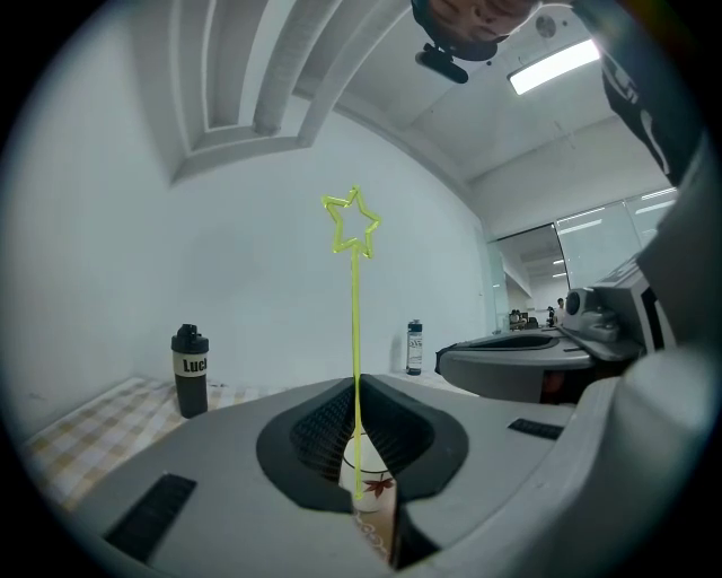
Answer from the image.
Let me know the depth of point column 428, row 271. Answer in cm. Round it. Roughly 105 centimeters from the viewpoint.
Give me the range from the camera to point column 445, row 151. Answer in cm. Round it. 202 centimeters.
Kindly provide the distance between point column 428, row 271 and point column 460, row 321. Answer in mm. My estimate is 526 millimeters.
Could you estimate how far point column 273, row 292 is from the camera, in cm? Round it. I'd estimate 56 centimeters.
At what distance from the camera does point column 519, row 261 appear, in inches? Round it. The camera is 124 inches from point column 519, row 261.
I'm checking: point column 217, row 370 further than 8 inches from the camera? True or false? true
